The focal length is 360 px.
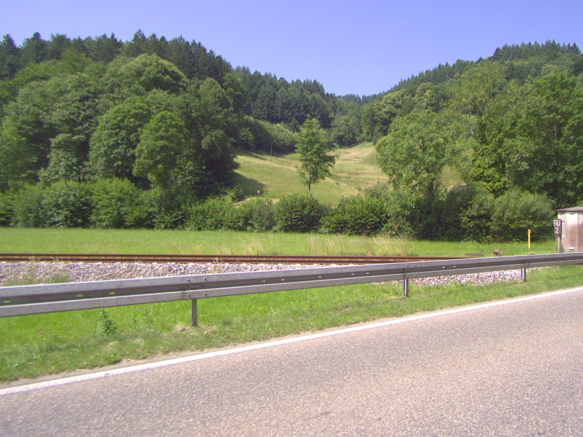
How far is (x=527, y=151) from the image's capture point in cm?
3713

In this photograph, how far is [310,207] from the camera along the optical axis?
4080 cm

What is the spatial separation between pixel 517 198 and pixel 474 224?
4260 mm

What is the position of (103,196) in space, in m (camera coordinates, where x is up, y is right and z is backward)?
(2.65, -23.35, -46.07)

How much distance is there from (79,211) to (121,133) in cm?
3395

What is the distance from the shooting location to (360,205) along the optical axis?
39347 mm

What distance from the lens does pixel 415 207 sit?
36.4 m

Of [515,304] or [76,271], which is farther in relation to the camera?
[76,271]

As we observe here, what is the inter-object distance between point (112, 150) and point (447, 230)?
66870 mm

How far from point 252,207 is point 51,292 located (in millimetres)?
32537

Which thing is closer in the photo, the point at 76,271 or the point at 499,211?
the point at 76,271

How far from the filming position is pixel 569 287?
7.83 m

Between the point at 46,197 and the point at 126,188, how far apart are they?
9444mm

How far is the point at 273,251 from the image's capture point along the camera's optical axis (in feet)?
56.9

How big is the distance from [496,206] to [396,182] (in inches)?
358

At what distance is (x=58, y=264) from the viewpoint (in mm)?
11454

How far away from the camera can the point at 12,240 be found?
67.3ft

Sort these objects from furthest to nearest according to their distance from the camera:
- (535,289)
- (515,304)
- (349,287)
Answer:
(349,287)
(535,289)
(515,304)

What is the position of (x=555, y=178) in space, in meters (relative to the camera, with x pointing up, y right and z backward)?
(4.50, 30.79, -40.78)

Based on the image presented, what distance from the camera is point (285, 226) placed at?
4108cm

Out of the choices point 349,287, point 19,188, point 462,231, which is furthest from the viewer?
point 19,188

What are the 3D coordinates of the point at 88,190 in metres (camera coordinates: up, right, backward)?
(3.49, -25.98, -47.65)

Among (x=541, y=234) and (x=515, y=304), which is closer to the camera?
(x=515, y=304)
